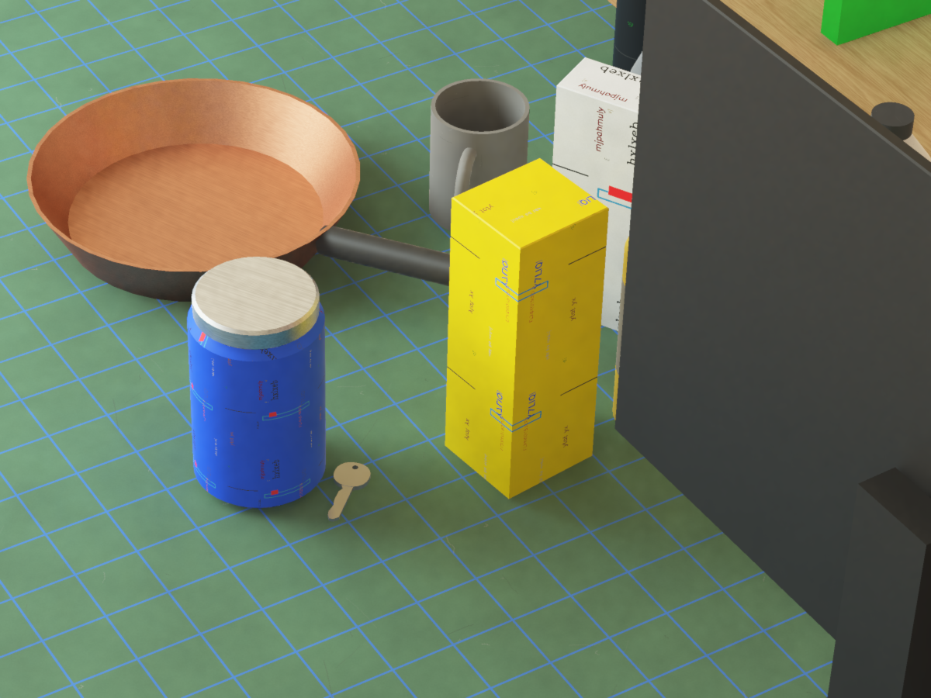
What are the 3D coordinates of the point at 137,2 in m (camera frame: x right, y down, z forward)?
(-0.265, -0.280, 2.405)

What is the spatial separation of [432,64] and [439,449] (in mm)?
463

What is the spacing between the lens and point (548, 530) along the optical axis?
192.5 cm

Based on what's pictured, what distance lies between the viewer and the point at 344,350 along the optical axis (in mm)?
2064

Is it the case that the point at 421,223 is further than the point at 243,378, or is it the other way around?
the point at 421,223

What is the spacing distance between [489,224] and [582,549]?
22.7 cm

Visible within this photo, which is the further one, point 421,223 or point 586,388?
point 421,223

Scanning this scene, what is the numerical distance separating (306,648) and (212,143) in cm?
54.1

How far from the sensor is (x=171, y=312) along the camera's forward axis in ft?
6.863

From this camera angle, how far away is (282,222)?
2.171 m

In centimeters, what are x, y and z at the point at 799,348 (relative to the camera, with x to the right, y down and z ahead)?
(17.9, 0.0, 159.9)

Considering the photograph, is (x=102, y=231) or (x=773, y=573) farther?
(x=102, y=231)

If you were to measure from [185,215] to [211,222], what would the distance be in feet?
0.070

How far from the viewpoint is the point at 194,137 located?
2.245 meters

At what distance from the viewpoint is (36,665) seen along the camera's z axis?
5.966 ft

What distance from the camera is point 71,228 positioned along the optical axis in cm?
215.9

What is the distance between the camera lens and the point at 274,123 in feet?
7.324

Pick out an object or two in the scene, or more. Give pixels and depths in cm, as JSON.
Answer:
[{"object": "jar", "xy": [257, 381], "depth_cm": 186.0}, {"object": "box", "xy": [524, 326], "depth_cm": 186.1}]
